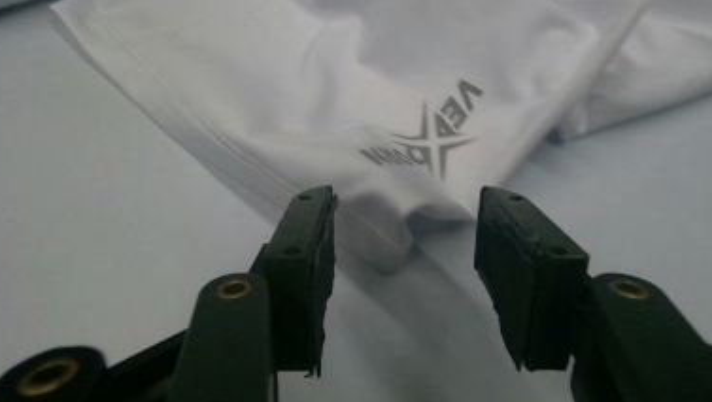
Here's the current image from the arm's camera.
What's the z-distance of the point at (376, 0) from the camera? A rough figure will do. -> 18 centimetres.
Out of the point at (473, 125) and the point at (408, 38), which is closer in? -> The point at (473, 125).
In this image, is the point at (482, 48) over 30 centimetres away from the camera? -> Nope.
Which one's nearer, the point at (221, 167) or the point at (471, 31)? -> The point at (221, 167).
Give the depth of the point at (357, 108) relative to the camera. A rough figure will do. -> 15 centimetres.
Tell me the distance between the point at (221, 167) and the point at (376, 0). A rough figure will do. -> 11 centimetres.
